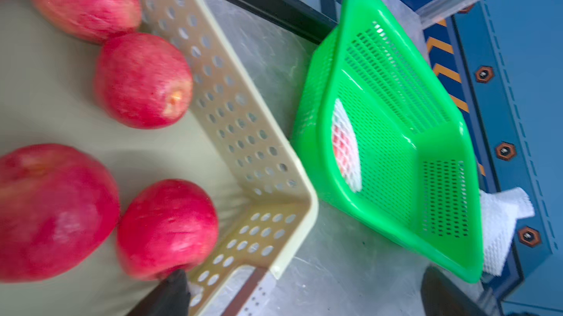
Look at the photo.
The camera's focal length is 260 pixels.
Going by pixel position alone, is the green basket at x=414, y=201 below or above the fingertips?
above
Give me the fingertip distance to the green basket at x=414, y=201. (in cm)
44.0cm
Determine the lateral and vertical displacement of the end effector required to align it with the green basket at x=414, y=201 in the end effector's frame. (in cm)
19.9cm right, 23.2cm down
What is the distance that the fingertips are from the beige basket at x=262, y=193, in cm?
14.7cm
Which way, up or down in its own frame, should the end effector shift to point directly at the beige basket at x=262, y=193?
down
